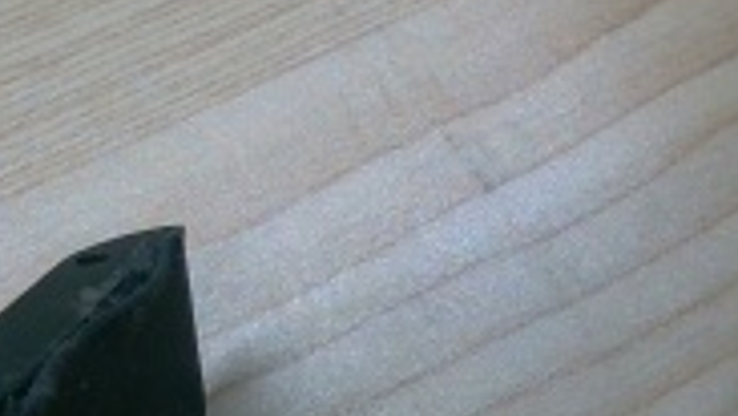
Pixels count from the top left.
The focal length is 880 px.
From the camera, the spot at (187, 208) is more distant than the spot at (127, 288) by 4 cm.
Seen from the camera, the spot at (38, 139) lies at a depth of 12 cm.
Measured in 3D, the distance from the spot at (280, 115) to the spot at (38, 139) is 3 cm.
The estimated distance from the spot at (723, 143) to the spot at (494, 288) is 4 cm.
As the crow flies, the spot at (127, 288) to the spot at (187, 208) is 4 cm.
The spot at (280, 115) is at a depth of 12 cm.
